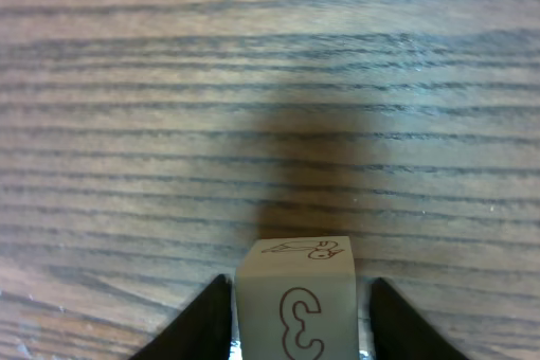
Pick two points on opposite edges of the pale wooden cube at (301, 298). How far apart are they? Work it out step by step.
True size ~ 2.8 cm
Edge pixels: (235, 301), (356, 297)
Size in the image = sqrt((356 - 235)**2 + (301 - 297)**2) = 121 px
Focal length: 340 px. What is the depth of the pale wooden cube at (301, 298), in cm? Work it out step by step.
Depth = focal length * true size / size in the image = 340 * 2.8 / 121 = 7.9 cm
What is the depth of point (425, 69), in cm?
10.8
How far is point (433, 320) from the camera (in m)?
0.115
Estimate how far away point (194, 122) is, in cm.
11.4
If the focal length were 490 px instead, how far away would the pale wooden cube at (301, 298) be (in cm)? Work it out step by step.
Depth = focal length * true size / size in the image = 490 * 2.8 / 121 = 11.3 cm
